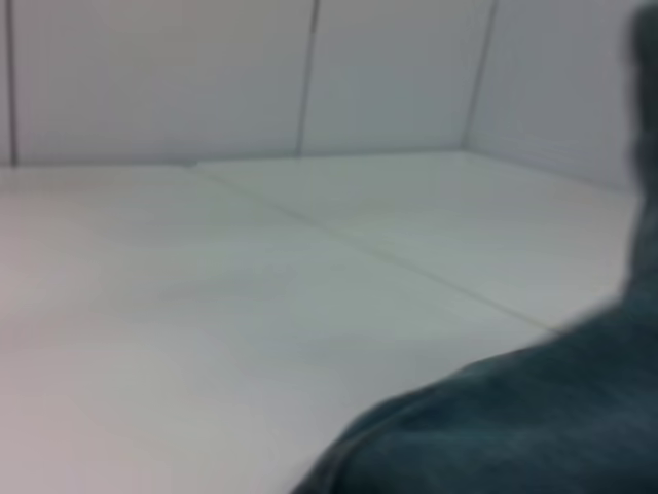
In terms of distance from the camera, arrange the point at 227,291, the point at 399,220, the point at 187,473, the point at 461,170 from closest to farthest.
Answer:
the point at 187,473
the point at 227,291
the point at 399,220
the point at 461,170

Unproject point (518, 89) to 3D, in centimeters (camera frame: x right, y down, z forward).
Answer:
(29.9, -26.1, 102.5)

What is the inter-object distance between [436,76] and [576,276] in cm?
54.7

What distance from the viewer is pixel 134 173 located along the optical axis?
0.71 metres

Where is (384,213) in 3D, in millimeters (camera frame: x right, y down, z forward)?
(52, -38, 674)

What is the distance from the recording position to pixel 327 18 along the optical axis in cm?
84.6

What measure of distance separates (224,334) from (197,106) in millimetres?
478

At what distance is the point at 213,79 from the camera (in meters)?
0.78

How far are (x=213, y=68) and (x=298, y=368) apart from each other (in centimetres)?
53.2

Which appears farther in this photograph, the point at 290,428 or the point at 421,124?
the point at 421,124

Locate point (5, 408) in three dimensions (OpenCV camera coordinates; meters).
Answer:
(-0.147, 0.071, 0.279)

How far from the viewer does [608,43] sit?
91.7 cm

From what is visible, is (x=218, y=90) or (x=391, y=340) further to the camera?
(x=218, y=90)

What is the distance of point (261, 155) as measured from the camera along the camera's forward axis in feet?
2.81

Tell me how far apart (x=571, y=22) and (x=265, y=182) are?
1.815ft

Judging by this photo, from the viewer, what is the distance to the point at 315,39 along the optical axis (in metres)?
0.84

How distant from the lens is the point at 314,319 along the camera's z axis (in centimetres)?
40.6

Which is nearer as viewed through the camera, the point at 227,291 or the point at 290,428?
the point at 290,428

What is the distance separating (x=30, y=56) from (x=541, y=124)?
2.420ft

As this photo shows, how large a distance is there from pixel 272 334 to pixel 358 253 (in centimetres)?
17.9

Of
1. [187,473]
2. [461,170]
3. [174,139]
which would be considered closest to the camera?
[187,473]

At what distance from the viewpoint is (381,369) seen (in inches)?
13.90

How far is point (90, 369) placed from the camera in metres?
0.32
